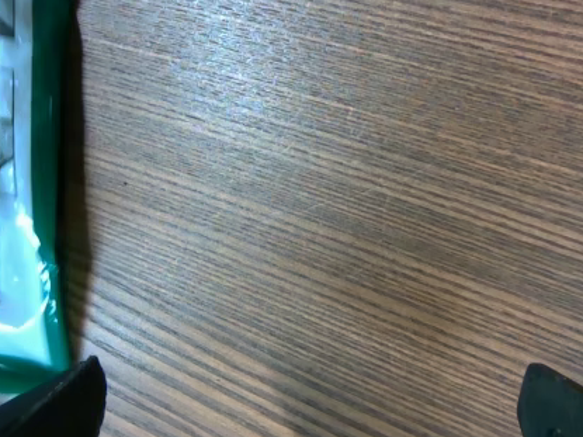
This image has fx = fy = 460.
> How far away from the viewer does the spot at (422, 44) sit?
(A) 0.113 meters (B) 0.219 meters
(A) 0.113 meters
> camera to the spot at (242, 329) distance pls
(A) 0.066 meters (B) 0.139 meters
(B) 0.139 meters
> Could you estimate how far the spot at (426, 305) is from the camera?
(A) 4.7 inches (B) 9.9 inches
(A) 4.7 inches
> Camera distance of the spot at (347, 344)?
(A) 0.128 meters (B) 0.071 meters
(A) 0.128 meters
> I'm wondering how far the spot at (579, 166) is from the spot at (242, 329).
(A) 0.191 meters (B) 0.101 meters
(B) 0.101 meters
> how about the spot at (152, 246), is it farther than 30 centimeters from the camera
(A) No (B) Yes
(A) No
